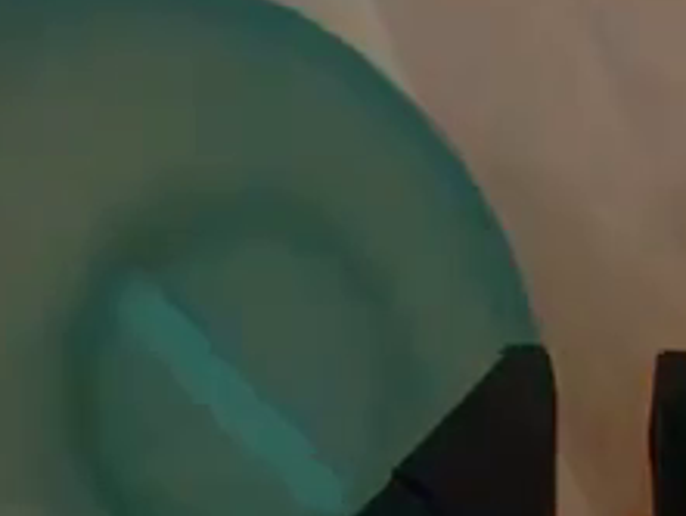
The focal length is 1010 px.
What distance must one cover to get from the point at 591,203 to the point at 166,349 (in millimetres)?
111

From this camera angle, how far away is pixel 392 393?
241mm

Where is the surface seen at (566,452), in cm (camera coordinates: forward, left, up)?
(22.9, -5.2, -4.5)

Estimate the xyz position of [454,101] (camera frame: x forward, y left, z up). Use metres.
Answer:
(0.238, -0.027, 0.037)

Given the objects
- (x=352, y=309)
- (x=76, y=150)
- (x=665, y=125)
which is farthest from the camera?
(x=76, y=150)

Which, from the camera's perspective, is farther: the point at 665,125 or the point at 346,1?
the point at 346,1

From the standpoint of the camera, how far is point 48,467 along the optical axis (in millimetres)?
270

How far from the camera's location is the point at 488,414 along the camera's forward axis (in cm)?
8.6

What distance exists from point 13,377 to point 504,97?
14.4 cm

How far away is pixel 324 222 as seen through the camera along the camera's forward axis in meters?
0.25

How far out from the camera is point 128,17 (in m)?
0.26

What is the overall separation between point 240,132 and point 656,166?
10.2cm

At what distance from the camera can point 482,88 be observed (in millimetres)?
236

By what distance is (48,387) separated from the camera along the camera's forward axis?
0.884ft

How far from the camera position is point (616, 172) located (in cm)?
22.6

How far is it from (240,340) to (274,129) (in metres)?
0.05

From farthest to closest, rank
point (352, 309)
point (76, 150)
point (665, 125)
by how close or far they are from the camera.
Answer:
point (76, 150)
point (352, 309)
point (665, 125)

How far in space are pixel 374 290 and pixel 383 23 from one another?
0.212ft

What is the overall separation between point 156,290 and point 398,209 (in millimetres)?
65

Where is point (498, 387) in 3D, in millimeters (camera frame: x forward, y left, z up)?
(90, -14, -12)

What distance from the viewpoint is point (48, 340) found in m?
0.27

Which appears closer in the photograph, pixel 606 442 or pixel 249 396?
pixel 606 442
